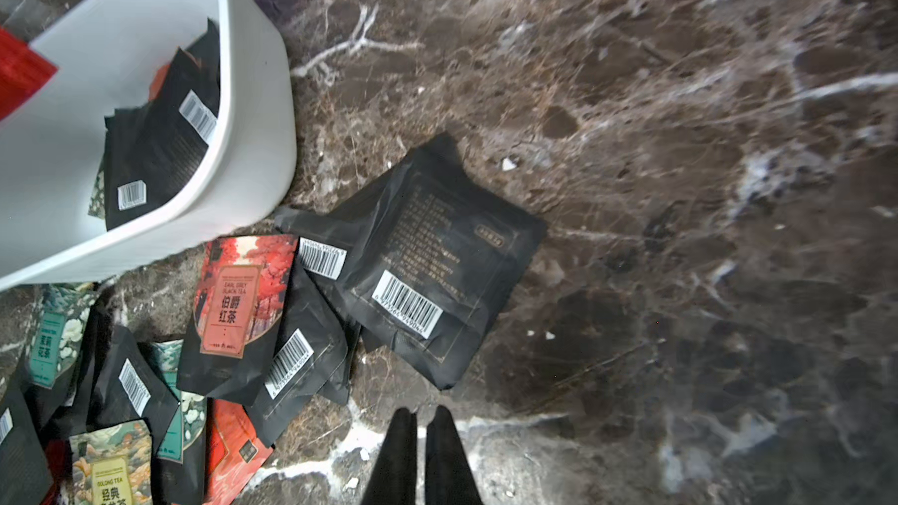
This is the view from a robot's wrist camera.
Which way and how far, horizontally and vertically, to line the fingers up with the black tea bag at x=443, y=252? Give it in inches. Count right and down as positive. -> +0.5, -0.1
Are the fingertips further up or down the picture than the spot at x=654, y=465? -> up
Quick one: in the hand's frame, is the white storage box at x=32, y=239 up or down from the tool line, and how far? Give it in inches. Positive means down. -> +1.0
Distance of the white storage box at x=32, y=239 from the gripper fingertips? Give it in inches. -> 12.3
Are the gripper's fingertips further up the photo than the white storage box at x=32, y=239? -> no
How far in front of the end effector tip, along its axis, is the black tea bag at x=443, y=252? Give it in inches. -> 3.2
